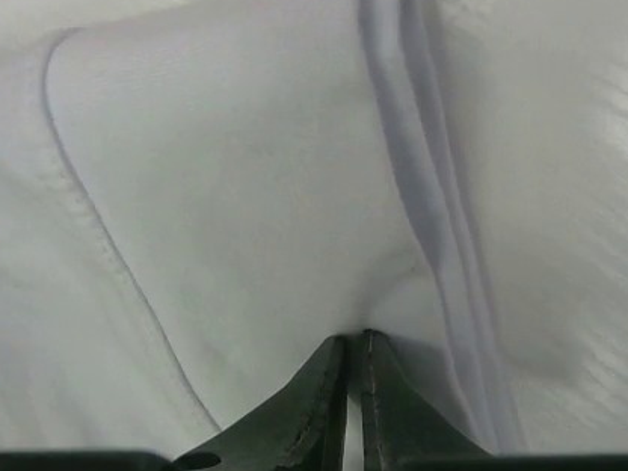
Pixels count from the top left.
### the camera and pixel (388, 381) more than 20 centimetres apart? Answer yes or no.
No

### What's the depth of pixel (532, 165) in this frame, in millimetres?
119

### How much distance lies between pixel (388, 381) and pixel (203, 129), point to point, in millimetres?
75

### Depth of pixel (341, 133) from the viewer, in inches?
5.2

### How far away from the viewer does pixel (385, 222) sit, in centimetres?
13.5

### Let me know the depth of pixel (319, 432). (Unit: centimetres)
8.6

